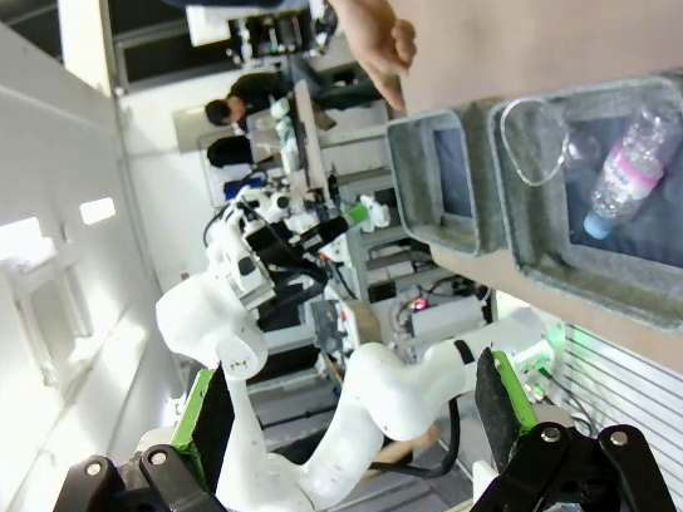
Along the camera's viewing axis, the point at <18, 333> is 217 centimeters out.
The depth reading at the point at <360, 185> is 239 centimeters.
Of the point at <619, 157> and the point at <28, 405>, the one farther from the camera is the point at <28, 405>.
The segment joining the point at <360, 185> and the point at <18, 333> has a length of 214 centimeters.
